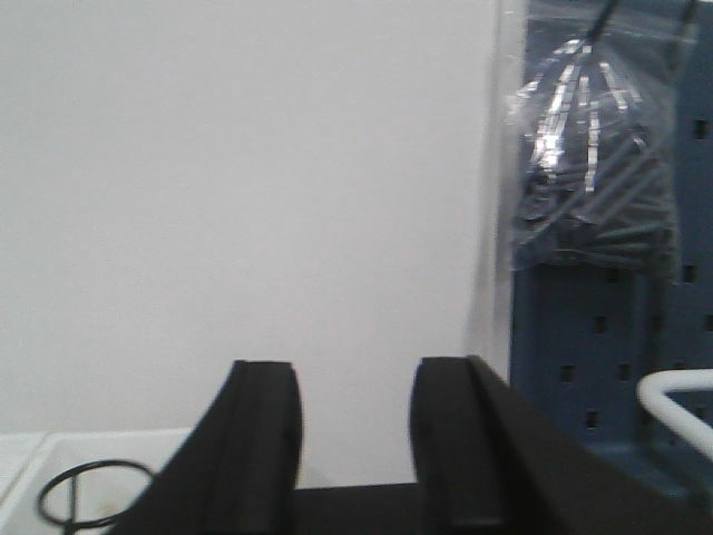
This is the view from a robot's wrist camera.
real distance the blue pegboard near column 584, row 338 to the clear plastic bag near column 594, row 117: 24 cm.
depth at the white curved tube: 46 cm.
